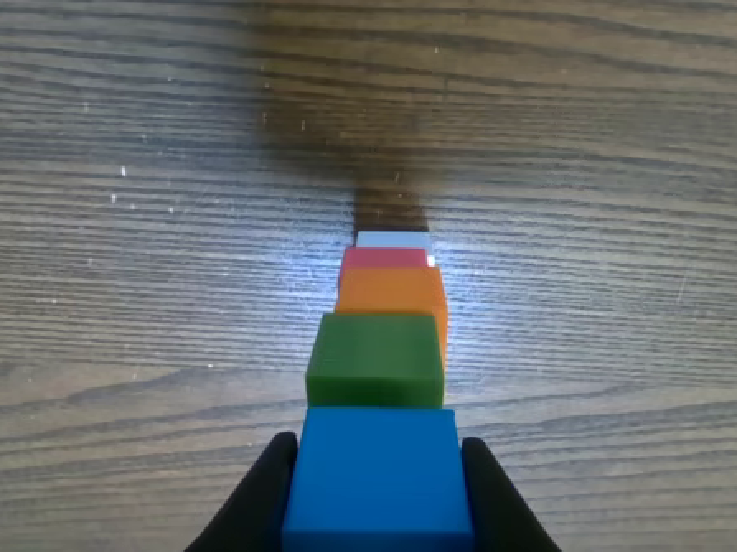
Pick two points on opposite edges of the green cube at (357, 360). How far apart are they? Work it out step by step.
Real span ≈ 2.5 cm
Edges: (310, 360), (441, 360)
Span in pixels = 441 - 310 = 131 px
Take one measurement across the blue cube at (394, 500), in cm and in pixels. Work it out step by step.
Real span ≈ 2.5 cm
Edges: (289, 500), (467, 500)
Span in pixels = 467 - 289 = 178 px
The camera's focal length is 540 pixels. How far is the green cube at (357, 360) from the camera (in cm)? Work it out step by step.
Distance = focal length × real span / span in pixels = 540 × 2.5 / 131 = 10.3 cm
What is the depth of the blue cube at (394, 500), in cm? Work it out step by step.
Distance = focal length × real span / span in pixels = 540 × 2.5 / 178 = 7.6 cm
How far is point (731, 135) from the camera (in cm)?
18.0
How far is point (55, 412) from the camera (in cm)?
23.1
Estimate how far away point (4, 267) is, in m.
0.20
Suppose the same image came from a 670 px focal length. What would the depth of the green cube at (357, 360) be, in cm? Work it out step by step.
Distance = focal length × real span / span in pixels = 670 × 2.5 / 131 = 12.8 cm
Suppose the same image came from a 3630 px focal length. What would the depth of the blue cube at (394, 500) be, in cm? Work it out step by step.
Distance = focal length × real span / span in pixels = 3630 × 2.5 / 178 = 51.0 cm
